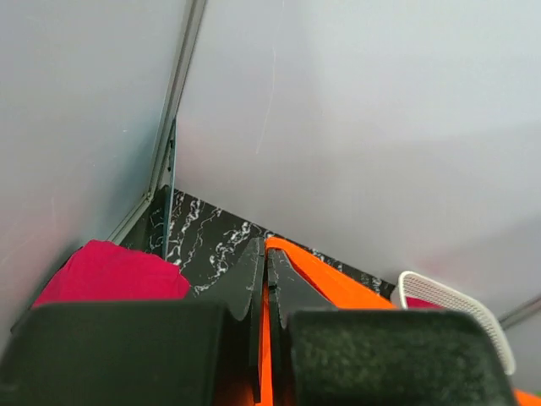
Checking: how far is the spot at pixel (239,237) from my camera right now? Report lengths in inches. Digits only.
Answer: 35.7
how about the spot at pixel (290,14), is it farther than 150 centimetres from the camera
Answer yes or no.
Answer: No.
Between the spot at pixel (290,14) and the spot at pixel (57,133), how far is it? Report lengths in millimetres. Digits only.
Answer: 472
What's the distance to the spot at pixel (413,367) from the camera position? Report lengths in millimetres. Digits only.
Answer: 31
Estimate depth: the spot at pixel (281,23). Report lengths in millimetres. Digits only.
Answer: 651
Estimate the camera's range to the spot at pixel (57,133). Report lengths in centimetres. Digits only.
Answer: 42.8
